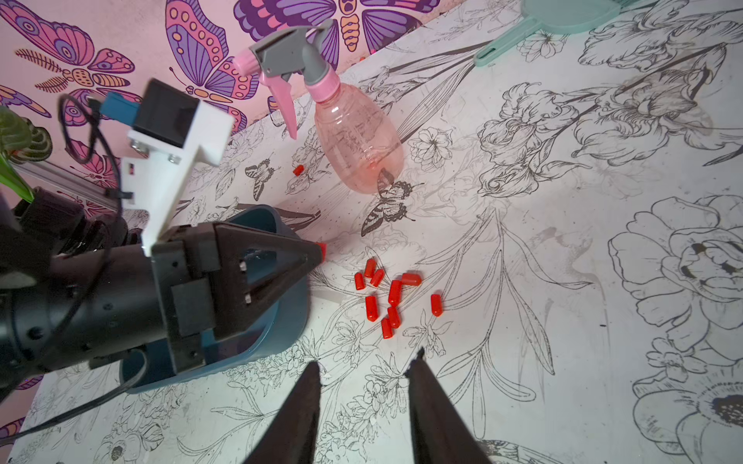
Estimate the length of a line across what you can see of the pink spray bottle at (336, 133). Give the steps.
Real size ≈ 17.7 cm
Opposite edges: (276, 32), (372, 193)
Size in the image = √((372 - 276)² + (193 - 32)²) = 187 px
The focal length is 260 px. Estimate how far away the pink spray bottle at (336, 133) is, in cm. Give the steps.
Depth = focal length · real size / size in the image = 260 · 17.7 / 187 = 24.6 cm
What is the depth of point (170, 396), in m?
0.345
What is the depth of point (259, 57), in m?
0.199
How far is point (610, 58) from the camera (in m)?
0.266
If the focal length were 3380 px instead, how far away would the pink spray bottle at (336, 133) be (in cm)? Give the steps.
Depth = focal length · real size / size in the image = 3380 · 17.7 / 187 = 319.9 cm
